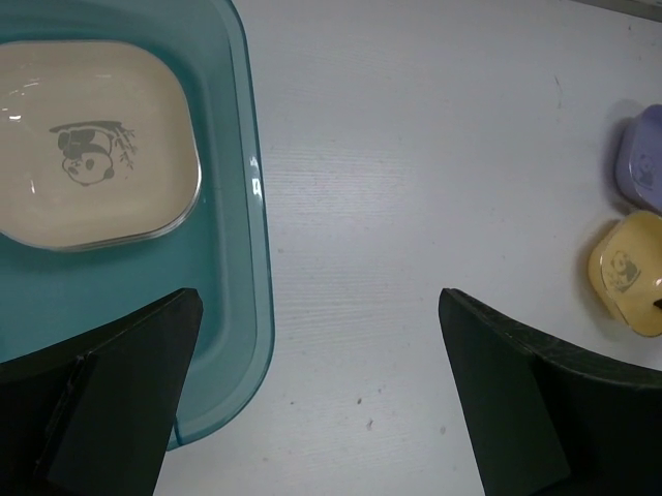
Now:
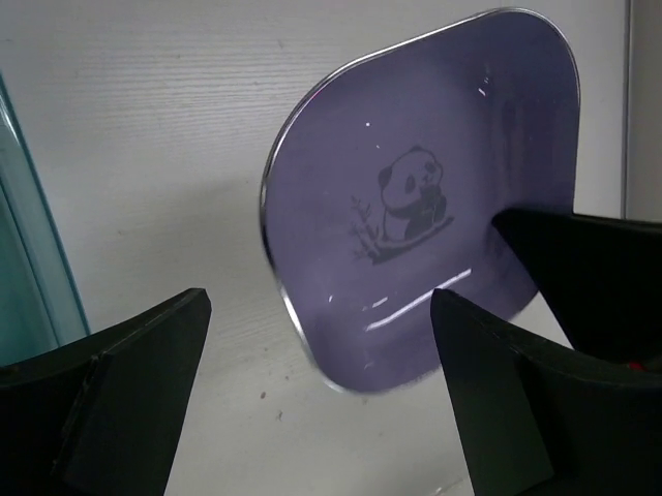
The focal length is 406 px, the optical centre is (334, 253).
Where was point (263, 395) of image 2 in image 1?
[359, 401]
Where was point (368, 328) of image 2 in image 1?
hidden
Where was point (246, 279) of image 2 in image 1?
[358, 301]
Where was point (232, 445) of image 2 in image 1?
[329, 440]
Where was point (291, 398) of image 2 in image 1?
[380, 410]
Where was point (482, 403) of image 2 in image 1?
on the gripper
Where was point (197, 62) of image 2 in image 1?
[344, 145]
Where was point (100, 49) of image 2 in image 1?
[288, 133]
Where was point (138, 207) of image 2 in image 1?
[293, 235]
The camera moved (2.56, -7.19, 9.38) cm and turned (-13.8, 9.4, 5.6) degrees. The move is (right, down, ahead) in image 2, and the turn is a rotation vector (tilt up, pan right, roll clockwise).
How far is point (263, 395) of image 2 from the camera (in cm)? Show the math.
In image 1: (359, 401)
Lens distortion: small
Without the rotation = (359, 401) rotated by (13.8, -9.4, -5.6) degrees = (301, 298)
Disparity in y = 298 - 395 = -97 px
Pixels from centre = 298 - 253 = 45 px
Depth = (focal length · move down - pixels from centre · move ahead) / disparity = (406 · (-7.19) - 45 · 9.38) / (-97) = (-2919.14 - 422.1) / (-97) = -3341.24 / (-97) = 34.4 cm
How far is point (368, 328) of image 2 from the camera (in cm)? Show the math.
In image 1: hidden, so can't triangulate
Estimated depth ≈ 19.6 cm
